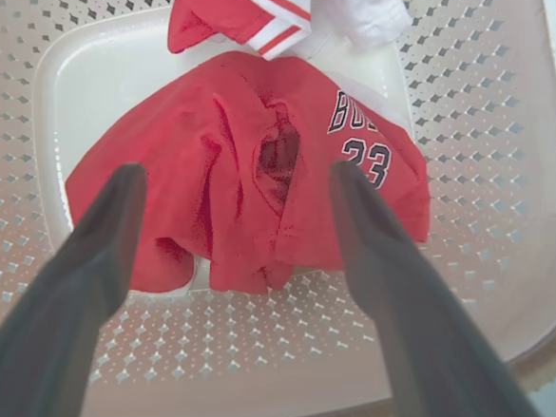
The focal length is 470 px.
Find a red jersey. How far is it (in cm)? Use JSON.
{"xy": [232, 132], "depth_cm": 21.9}
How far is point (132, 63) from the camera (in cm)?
32.4
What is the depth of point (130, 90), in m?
0.323
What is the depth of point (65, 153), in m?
0.319
